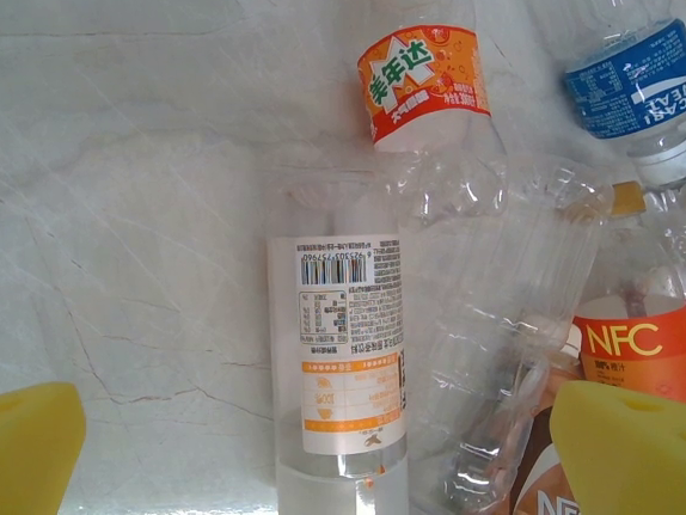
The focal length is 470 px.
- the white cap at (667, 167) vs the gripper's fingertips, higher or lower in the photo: Higher.
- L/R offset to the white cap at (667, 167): Right by 0.21 metres.
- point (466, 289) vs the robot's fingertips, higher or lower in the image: Higher.
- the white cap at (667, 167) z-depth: 0.28 metres.
